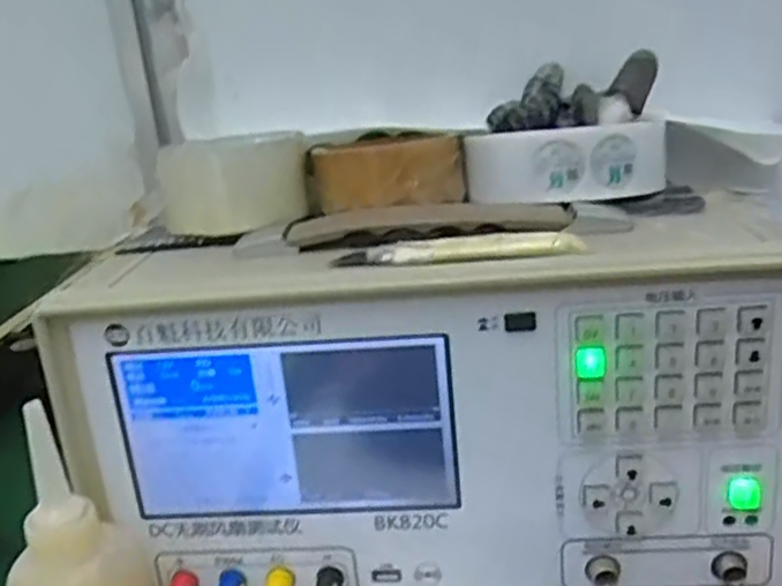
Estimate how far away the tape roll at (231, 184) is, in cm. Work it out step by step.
Edges: (161, 193), (304, 180)
Real size ~ 8.2 cm
Size in pixels = sqrt((304 - 161)**2 + (193 - 180)**2) = 144 px
Focal length ~ 800 px
Depth = focal length * real size / size in pixels = 800 * 8.2 / 144 = 45.6 cm
